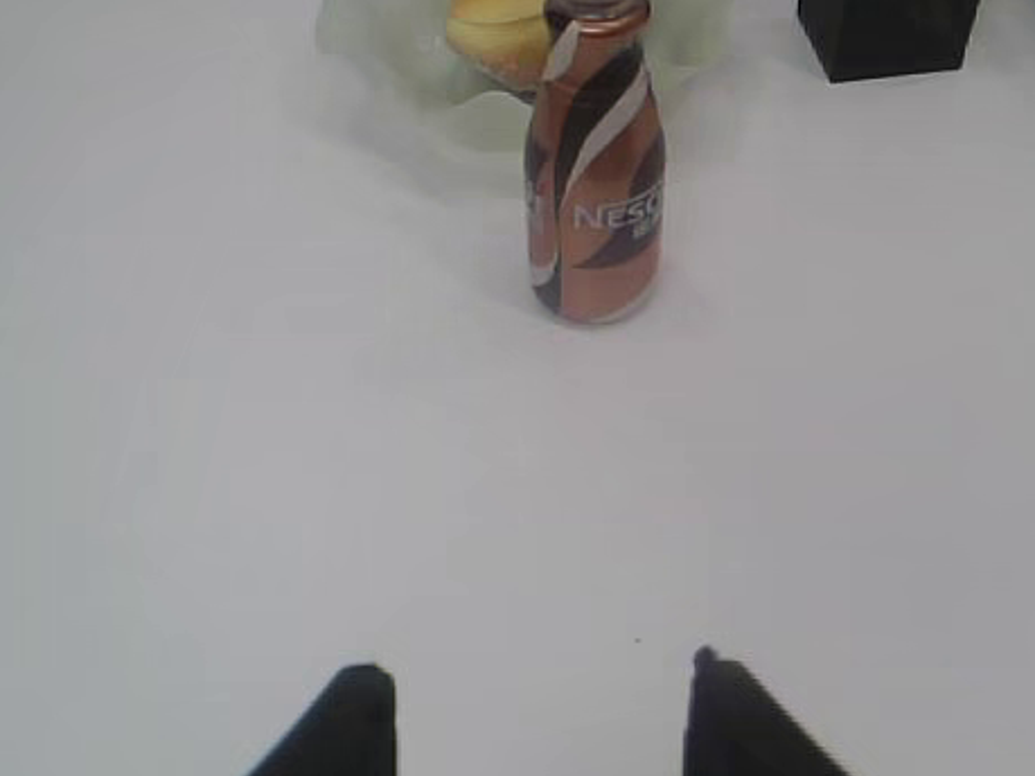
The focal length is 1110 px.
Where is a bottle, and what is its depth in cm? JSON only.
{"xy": [596, 136], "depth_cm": 42.1}
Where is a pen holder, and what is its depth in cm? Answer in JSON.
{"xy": [887, 12], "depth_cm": 56.5}
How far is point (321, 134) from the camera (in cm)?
59.0
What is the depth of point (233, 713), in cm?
38.7
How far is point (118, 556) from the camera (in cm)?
42.9
